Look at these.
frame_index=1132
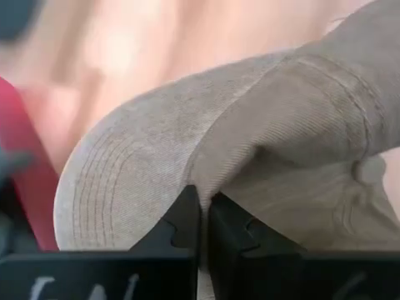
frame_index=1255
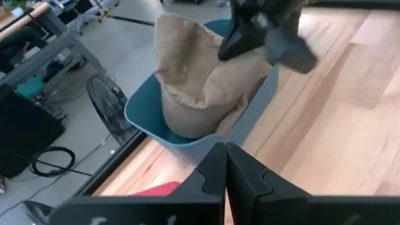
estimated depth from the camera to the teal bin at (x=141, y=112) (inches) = 16.0
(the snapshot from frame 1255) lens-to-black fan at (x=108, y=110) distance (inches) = 57.4
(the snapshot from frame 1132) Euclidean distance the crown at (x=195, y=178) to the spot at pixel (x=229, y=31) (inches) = 7.9
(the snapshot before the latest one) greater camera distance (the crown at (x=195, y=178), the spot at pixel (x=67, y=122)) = spot at pixel (x=67, y=122)
